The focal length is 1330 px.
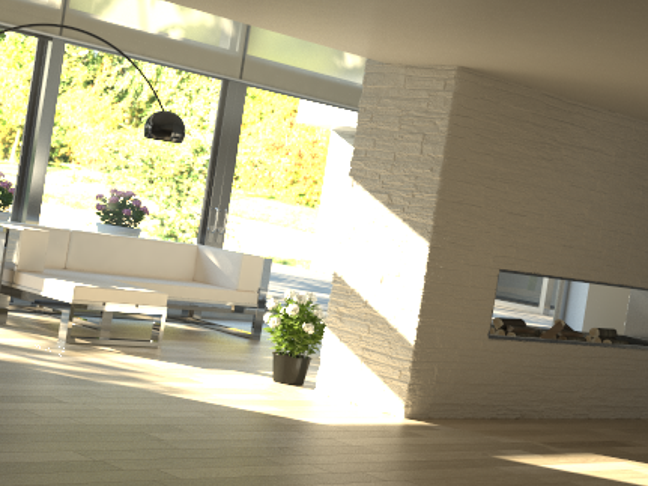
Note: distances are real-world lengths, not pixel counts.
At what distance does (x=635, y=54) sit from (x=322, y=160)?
21.6 ft

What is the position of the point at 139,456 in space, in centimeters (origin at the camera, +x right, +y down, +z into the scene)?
(-72, 83, 515)

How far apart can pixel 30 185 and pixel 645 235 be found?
458cm

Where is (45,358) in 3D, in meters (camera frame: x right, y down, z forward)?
(-1.57, 0.65, 7.47)

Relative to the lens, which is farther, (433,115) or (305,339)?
(305,339)

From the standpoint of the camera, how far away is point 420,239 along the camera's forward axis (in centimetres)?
737

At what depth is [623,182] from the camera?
8.59 meters

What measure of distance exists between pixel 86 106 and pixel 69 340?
9.13 feet

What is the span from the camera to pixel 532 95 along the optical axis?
781cm

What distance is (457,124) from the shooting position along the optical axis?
7.36m

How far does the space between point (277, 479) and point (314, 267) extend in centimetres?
743

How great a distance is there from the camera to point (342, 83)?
40.7 feet

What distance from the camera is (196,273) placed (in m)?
10.5

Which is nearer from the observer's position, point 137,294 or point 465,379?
point 465,379

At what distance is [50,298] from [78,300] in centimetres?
23

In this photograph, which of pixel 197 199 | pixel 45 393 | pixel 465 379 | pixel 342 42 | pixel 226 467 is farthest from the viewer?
pixel 197 199

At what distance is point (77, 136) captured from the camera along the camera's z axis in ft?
34.4

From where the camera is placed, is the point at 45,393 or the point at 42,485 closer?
the point at 42,485

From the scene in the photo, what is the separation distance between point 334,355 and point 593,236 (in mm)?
1903

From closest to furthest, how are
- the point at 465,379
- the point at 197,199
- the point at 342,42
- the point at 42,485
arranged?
the point at 42,485
the point at 342,42
the point at 465,379
the point at 197,199

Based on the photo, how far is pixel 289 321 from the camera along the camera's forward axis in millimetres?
7914

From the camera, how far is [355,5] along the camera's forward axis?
5.77 metres

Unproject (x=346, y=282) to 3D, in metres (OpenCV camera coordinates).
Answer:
(0.13, 0.23, 7.73)
